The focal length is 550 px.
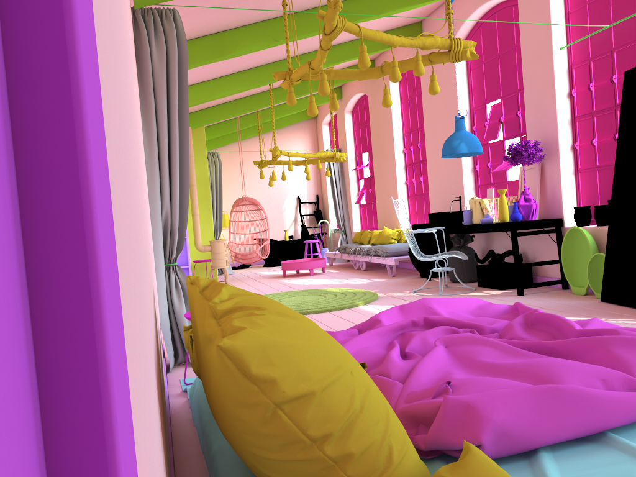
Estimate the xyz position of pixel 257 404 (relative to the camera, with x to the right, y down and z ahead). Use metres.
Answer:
(-0.13, 0.35, 1.20)

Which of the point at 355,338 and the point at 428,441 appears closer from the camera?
the point at 428,441

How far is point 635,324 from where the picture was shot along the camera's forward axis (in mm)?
4273

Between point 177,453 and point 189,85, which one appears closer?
point 177,453

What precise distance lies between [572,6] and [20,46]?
7158mm

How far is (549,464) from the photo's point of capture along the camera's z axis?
1595 mm

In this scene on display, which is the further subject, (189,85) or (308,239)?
(308,239)

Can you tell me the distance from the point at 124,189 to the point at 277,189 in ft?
46.9

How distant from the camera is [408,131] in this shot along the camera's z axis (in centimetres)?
1024

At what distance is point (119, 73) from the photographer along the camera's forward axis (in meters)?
0.67

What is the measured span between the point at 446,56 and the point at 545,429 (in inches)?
152

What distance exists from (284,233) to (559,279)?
922 centimetres

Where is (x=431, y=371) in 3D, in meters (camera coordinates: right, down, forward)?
(0.44, 0.49, 2.12)

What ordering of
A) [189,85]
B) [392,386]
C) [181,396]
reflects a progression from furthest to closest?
1. [189,85]
2. [181,396]
3. [392,386]

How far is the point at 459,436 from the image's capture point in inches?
63.1

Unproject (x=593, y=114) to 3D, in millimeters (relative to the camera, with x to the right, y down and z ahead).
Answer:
(2998, -1418, 5996)

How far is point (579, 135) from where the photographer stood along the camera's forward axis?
623 cm

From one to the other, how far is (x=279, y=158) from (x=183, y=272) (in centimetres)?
1072

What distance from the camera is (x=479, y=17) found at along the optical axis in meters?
7.74

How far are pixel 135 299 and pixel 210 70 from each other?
7530mm

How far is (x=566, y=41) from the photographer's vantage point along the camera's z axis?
246 inches

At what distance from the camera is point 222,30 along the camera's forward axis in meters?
6.07

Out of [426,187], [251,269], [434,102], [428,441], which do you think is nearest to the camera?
[428,441]
